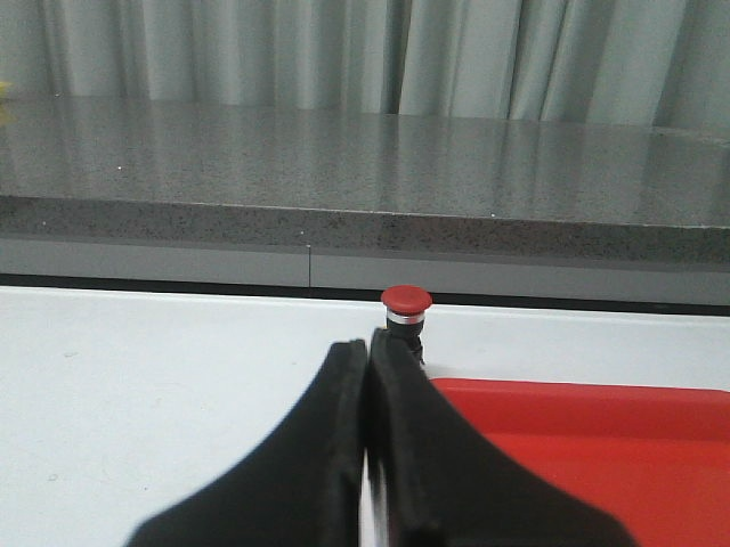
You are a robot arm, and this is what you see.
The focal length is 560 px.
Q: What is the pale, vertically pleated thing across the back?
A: It looks like a pale grey curtain hanging in folds.
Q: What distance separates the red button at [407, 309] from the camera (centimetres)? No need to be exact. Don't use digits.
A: forty centimetres
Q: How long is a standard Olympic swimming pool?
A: A standard Olympic swimming pool is 50 metres long.
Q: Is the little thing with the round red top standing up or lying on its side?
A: It is standing upright.
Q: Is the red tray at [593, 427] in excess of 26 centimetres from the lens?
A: yep
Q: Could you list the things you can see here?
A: I can see a small red-topped object, a red tray-like object, a white surface, a grey speckled ledge, pale curtains and dark gripper fingers.
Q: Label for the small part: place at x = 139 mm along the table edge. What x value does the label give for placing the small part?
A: The label gives an x value of 139 mm.
